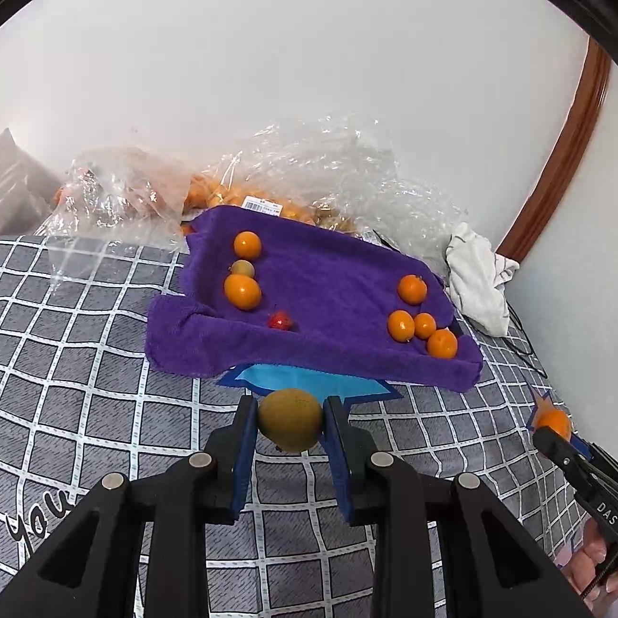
<question>Which statement about distance from the camera is false: the small yellow-green round fruit @ (290, 417) is nearer or the tangerine @ (242, 290) is nearer?
A: the small yellow-green round fruit is nearer
B: the tangerine is nearer</question>
<answer>B</answer>
<question>Suppose the lens is sharp at the distance of the small yellow-green round fruit @ (290, 417). Is the tangerine @ (242, 290) blurry from being behind the focus or in front of the focus?
A: in front of the focus
B: behind the focus</question>
<answer>B</answer>
